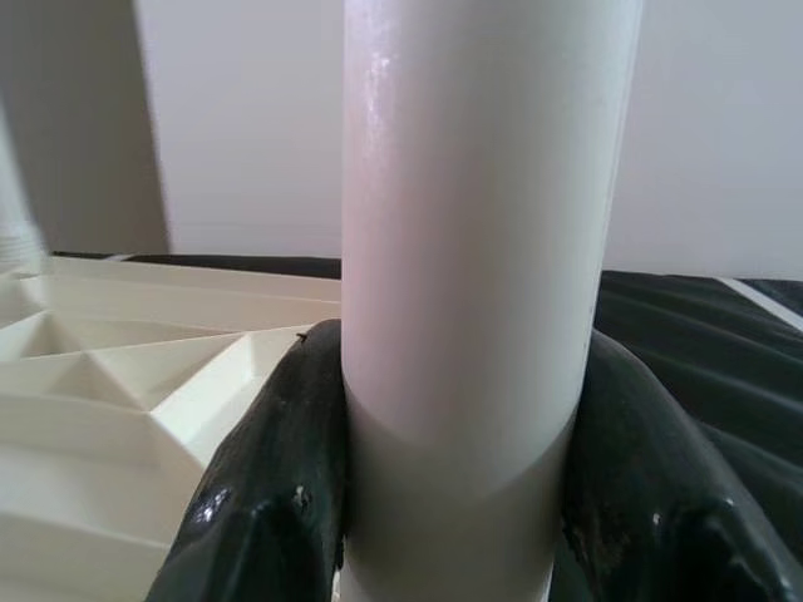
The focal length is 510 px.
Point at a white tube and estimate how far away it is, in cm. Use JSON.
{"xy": [486, 105], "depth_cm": 5.5}
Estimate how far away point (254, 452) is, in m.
0.060
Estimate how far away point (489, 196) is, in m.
0.057
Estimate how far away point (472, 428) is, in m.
0.062
